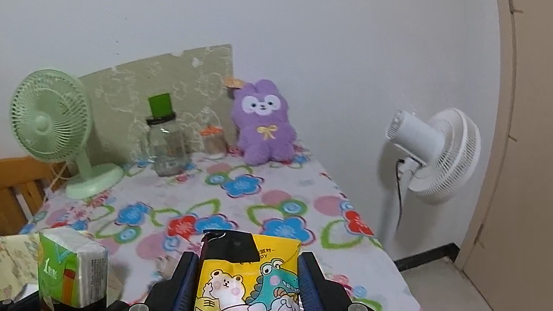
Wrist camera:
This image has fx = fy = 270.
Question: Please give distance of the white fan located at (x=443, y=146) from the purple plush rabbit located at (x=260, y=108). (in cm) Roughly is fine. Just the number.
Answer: 50

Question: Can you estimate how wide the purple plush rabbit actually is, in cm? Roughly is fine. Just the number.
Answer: 12

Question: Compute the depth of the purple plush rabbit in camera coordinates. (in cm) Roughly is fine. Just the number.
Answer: 60

